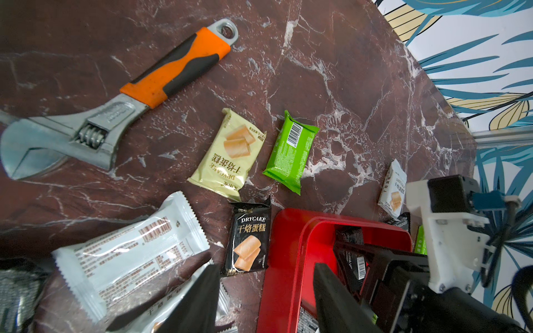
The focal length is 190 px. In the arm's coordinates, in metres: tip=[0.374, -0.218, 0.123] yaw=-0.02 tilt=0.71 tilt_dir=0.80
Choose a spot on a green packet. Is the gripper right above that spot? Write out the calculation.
Green packet: pixel (286, 165)
Going straight down, the gripper lands at: (211, 222)
Error right in the picture ≈ 0.077 m
Error up in the picture ≈ 0.054 m
Picture right, in the arm's axes = (cos(yaw), sin(yaw)) = (cos(-0.02), sin(-0.02)) = (1.000, -0.020)
Picture up, in the arm's axes = (-sin(yaw), cos(yaw)) = (0.020, 1.000)
Move = error right · picture right + error up · picture up = 0.077 · (1.000, -0.020) + 0.054 · (0.020, 1.000) = (0.078, 0.052) m
New position = tip + move = (0.374, -0.218) + (0.078, 0.052) = (0.452, -0.166) m
Length of the move = √(0.078² + 0.052²) = 0.094 m
Lined up (within 0.02 m)? 0.094 ≥ 0.02, so no
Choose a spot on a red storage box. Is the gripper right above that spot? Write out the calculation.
Red storage box: pixel (302, 238)
Going straight down, the gripper lands at: (211, 222)
Error right in the picture ≈ 0.067 m
Error up in the picture ≈ -0.011 m
Picture right, in the arm's axes = (cos(yaw), sin(yaw)) = (cos(-0.02), sin(-0.02)) = (1.000, -0.020)
Picture up, in the arm's axes = (-sin(yaw), cos(yaw)) = (0.020, 1.000)
Move = error right · picture right + error up · picture up = 0.067 · (1.000, -0.020) + (-0.011) · (0.020, 1.000) = (0.067, -0.012) m
New position = tip + move = (0.374, -0.218) + (0.067, -0.012) = (0.441, -0.230) m
Length of the move = √(0.067² + (-0.012)²) = 0.068 m
Lined up (within 0.02 m)? 0.068 ≥ 0.02, so no
